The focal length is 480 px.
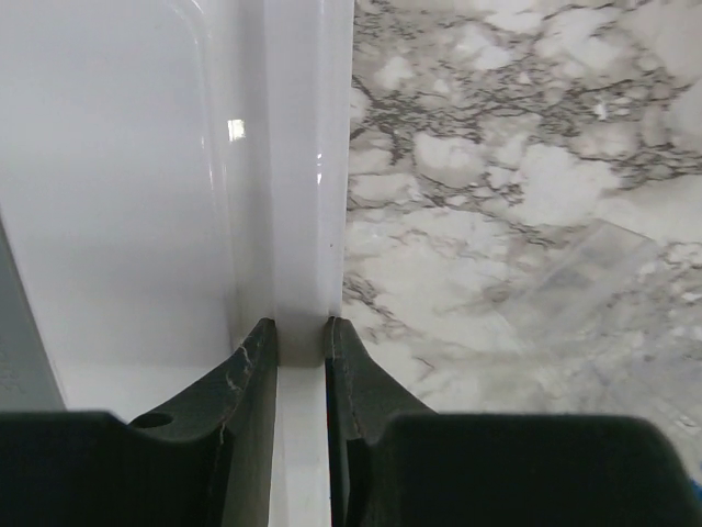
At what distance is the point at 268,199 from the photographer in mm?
144

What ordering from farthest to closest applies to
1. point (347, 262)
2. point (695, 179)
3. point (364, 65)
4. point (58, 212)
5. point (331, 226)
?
point (695, 179) → point (347, 262) → point (364, 65) → point (58, 212) → point (331, 226)

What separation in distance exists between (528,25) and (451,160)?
0.066m

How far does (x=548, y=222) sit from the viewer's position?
257 mm

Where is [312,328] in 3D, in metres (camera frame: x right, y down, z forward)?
(-0.013, 0.022, 0.160)

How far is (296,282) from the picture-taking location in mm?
154

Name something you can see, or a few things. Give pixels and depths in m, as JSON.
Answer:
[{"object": "white lid", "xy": [304, 164], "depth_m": 0.138}]

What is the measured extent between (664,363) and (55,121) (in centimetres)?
38.0

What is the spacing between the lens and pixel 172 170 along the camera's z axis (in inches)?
6.49

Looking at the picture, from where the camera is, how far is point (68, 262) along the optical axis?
0.181 metres

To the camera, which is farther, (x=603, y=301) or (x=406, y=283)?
(x=603, y=301)

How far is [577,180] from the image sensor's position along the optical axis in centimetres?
25.3

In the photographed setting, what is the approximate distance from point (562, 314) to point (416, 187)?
129 mm

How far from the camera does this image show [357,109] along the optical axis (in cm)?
20.4

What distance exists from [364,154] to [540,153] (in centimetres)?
9.2

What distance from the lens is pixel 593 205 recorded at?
26.2 centimetres

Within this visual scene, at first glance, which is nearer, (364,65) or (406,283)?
(364,65)

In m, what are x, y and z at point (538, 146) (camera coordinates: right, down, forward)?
(0.092, -0.057, 0.238)
